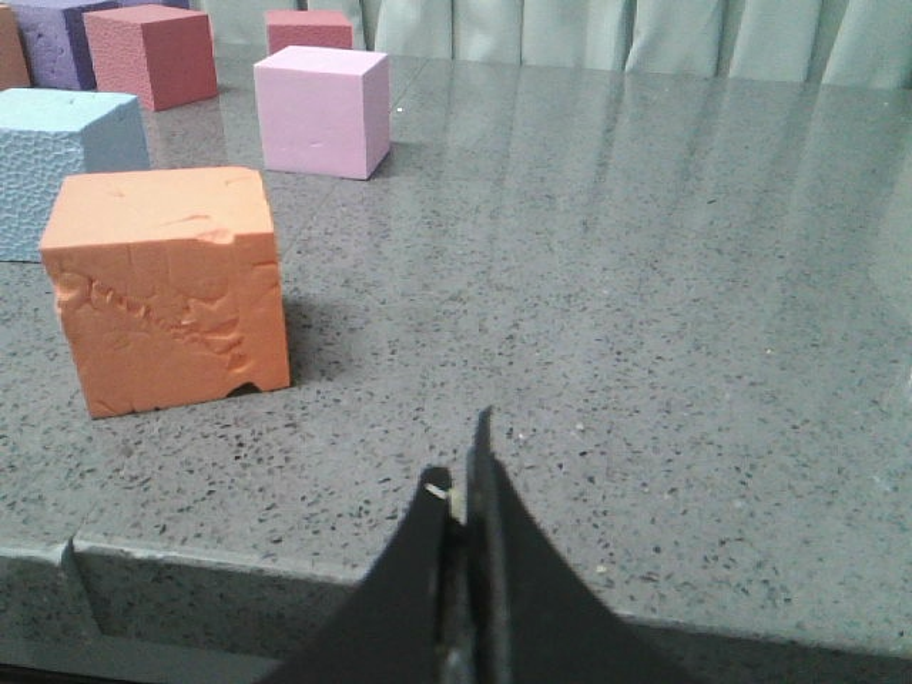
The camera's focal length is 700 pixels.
- the big orange cube at (160, 260) along-axis offset from the jaw tips (millimetres): 101
- TCP correction for the big orange cube at (160, 260) (millimetres; use signs: + is right and up): (-89, +16)
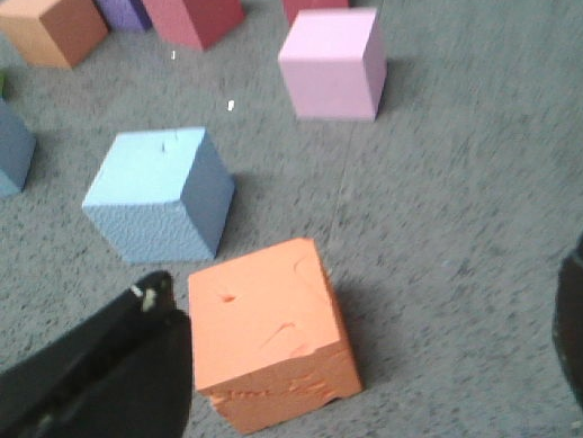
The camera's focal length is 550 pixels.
- the big orange cube at (271, 347) along-axis offset from the jaw tips (millimetres): 97
- TCP correction for the big orange cube at (271, 347) (millimetres; use signs: + is right and up): (-40, -90)
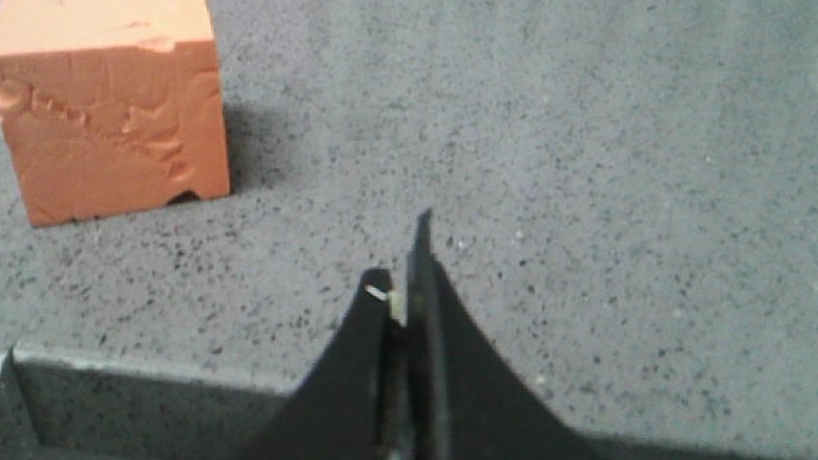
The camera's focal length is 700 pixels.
- the big orange cube at (100, 64) along-axis offset from the jaw tips (millimetres): 100
- TCP correction for the big orange cube at (100, 64) (millimetres; positive means right and up): (-88, +16)
